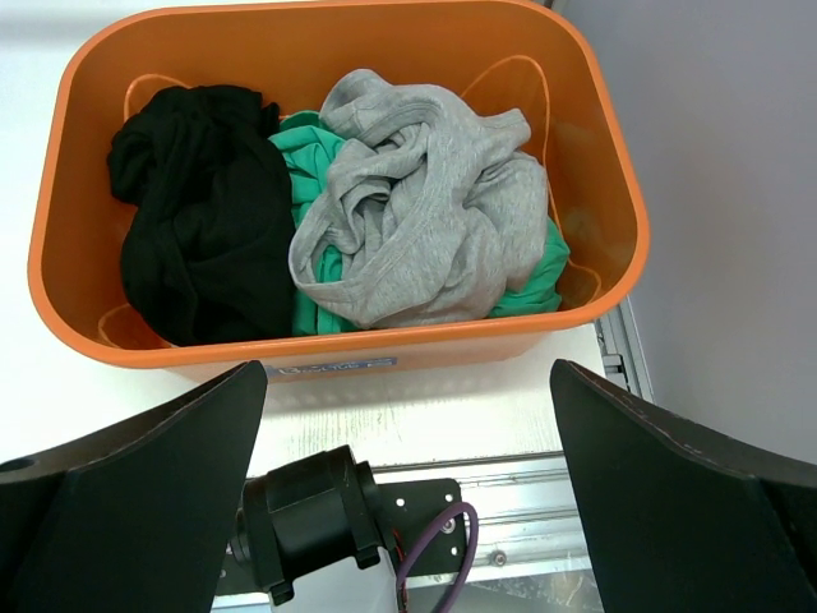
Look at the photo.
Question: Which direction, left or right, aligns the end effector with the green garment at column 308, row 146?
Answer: left

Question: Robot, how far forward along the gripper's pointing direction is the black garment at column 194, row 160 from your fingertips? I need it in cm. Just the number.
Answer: 22.3

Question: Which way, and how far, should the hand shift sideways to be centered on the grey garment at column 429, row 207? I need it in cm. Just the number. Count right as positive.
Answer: 1.3

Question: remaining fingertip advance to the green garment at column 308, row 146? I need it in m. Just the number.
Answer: 0.252

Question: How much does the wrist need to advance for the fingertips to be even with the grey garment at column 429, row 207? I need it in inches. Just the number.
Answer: 6.5

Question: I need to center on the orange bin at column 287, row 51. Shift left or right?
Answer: left

